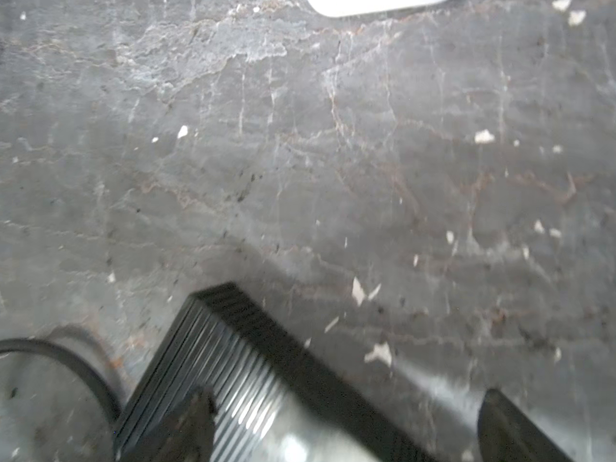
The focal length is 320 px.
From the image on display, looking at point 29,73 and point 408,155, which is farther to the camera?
point 29,73

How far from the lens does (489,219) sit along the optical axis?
0.12m

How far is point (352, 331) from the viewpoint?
13.4cm

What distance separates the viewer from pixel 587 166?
4.09 inches

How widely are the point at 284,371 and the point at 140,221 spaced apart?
106 mm

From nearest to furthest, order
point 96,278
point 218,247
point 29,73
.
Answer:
point 218,247
point 96,278
point 29,73

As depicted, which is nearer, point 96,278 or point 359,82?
point 359,82

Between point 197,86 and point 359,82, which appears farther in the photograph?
point 197,86

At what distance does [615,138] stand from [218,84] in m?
0.17

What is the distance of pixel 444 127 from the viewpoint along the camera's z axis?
0.12 meters

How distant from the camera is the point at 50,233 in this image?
0.641 feet

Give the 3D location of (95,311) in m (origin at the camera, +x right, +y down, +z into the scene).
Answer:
(-0.106, 0.038, 0.183)

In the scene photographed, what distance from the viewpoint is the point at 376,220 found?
131 millimetres

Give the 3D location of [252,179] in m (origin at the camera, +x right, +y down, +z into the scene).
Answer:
(-0.024, -0.023, 0.152)

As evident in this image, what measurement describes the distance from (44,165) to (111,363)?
10.9 centimetres

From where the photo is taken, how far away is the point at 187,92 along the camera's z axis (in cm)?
16.6

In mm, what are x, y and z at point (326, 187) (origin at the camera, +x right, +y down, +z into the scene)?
(9, -18, 139)

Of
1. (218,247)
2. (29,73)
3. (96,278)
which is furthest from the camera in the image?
(29,73)

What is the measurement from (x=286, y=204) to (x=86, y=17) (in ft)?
0.51

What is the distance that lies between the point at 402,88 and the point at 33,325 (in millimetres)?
223

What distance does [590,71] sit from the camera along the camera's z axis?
0.10m

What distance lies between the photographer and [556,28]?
10.8 centimetres

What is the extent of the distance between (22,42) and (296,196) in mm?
193
